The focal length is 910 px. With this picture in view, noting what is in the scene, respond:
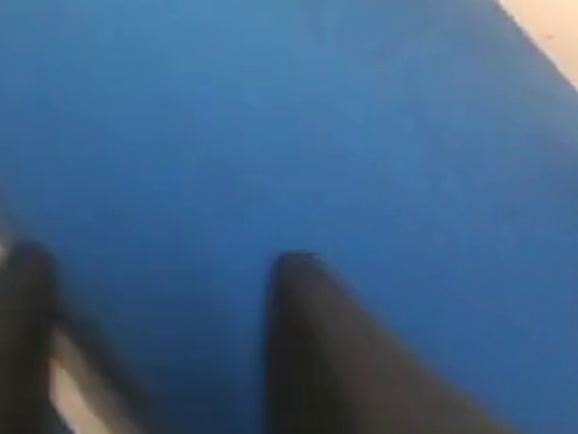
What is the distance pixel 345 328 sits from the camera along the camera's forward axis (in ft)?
0.350

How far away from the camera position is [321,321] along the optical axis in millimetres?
110

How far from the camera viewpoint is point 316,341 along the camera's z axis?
0.111 metres

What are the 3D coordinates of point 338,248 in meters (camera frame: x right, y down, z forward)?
(0.009, 0.006, 0.170)

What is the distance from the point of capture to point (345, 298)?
0.106m

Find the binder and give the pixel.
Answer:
[239, 73]

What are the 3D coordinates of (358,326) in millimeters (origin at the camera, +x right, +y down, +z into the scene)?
(8, 12, 106)

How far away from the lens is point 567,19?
0.972ft

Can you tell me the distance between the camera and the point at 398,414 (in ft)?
0.300

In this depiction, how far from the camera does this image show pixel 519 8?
0.935 ft

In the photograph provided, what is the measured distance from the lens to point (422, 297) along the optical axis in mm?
169
